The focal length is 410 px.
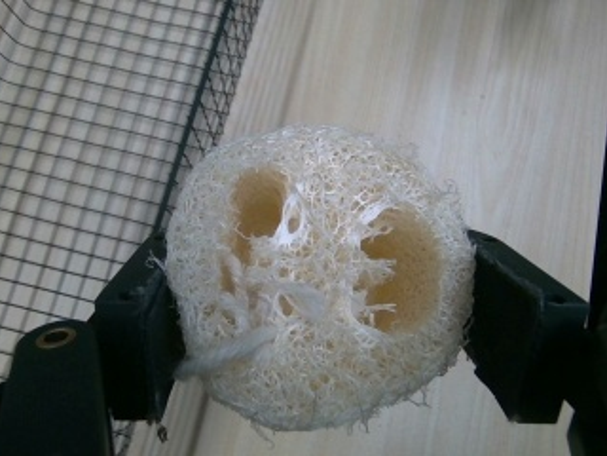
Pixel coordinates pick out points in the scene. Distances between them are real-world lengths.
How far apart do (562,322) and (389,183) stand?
34 mm

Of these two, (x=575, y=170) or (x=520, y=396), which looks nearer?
(x=520, y=396)

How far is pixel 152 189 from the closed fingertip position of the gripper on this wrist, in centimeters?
17.0

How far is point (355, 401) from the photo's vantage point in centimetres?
6.3

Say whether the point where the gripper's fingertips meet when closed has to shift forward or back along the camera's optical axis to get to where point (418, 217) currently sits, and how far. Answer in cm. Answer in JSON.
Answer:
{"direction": "back", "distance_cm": 4.2}

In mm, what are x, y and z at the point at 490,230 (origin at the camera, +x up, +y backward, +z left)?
(-2, -262, -116)

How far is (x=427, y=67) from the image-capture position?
0.917ft

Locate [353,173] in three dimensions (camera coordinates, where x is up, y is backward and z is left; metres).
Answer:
(0.010, -0.073, -0.009)

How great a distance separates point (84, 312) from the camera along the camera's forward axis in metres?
0.233

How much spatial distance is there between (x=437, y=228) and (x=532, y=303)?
19 millimetres

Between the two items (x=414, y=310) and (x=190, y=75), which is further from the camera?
(x=190, y=75)

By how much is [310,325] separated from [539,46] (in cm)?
30.9

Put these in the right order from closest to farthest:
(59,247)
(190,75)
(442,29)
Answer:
(59,247) < (190,75) < (442,29)

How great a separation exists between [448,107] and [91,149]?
0.759 ft

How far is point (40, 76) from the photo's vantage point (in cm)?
25.7

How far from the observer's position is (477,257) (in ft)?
0.267

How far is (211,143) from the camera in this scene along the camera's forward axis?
0.847ft

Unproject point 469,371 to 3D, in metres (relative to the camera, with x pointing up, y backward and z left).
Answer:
(-0.084, -0.245, -0.097)

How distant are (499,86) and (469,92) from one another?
0.85 inches

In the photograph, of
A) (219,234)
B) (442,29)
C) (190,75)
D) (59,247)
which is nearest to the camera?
(219,234)

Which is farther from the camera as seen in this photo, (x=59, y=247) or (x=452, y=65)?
(x=452, y=65)

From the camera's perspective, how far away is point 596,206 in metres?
0.271

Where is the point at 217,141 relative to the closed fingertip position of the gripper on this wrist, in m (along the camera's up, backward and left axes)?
(0.062, -0.145, 0.059)

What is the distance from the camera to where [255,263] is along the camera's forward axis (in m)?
0.067

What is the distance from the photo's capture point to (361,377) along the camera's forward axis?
63mm

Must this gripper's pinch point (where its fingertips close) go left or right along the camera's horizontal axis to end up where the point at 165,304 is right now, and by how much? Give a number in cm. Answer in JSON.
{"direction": "left", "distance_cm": 2.8}

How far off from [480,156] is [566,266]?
0.280 ft
